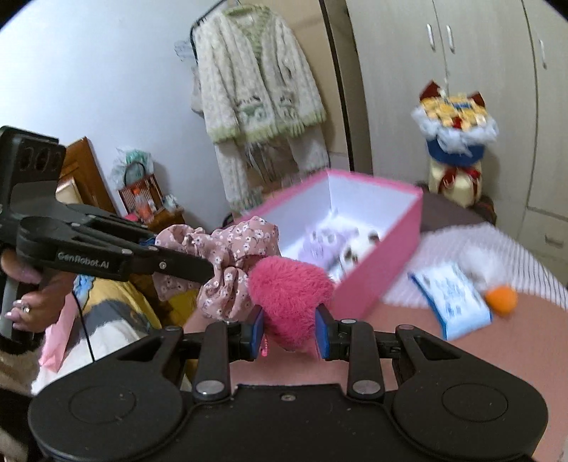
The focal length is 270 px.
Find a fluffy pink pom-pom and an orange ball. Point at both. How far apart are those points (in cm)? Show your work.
Fluffy pink pom-pom: at (289, 295), depth: about 13.7 cm
Orange ball: at (502, 300), depth: about 26.6 cm
Gap in the image plane: about 29.3 cm
Depth gap = 26.6 - 13.7 = 12.9 cm
Distance = sqrt(gap in the image plane^2 + depth gap^2) = sqrt(29.3^2 + 12.9^2) = 32.0 cm
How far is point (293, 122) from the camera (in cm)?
110.2
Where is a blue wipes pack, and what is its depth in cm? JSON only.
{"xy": [451, 295], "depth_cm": 31.1}
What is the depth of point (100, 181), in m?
1.180
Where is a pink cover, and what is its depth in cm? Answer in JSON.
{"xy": [497, 355], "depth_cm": 23.7}
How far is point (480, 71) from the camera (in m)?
0.550
